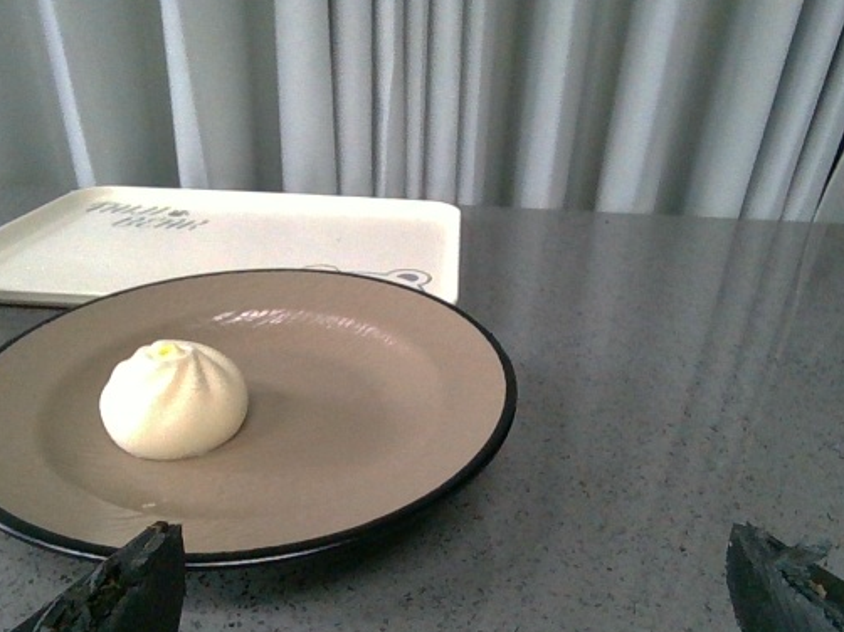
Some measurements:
the bun at pixel (x=172, y=400) aperture needed - 5.8 cm
camera range to the bun at pixel (x=172, y=400) - 25.3 cm
